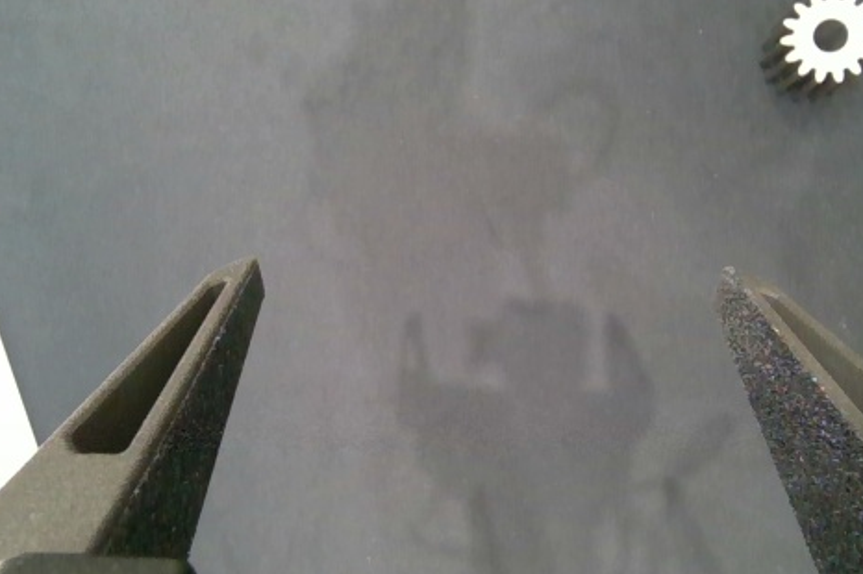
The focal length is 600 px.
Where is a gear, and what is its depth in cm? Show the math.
Location: (823, 39)
Edge pixels: (787, 18), (859, 70)
Size in pixels = √((859 - 787)² + (70 - 18)²) = 89 px
Actual size ≈ 4.0 cm
Depth = focal length × actual size / size in pixels = 600 × 4.0 / 89 = 27.0 cm
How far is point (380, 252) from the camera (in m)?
0.32
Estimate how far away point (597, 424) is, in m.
0.31
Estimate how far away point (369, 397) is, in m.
0.33
